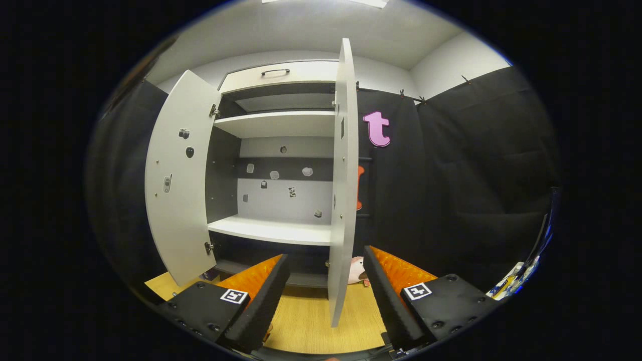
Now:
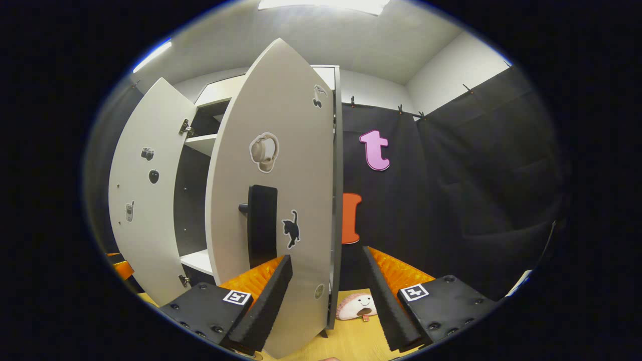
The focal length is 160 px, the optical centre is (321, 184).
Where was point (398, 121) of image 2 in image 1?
[400, 104]
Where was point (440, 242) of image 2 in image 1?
[434, 216]
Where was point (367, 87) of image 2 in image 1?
[372, 71]
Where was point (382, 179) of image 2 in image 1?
[383, 154]
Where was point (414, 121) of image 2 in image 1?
[414, 104]
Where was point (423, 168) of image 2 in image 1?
[420, 147]
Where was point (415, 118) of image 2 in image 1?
[416, 102]
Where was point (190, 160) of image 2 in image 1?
[218, 138]
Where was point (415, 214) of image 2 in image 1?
[411, 188]
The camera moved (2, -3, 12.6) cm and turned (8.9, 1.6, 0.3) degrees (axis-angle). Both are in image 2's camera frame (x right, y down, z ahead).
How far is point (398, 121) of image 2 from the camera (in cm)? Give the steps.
Same point in image 1: (400, 104)
Lens distortion: too large to triangulate
Depth by eye ≈ 91.6 cm
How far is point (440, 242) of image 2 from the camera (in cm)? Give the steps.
Same point in image 1: (434, 216)
Lens distortion: too large to triangulate
Depth by eye ≈ 70.9 cm
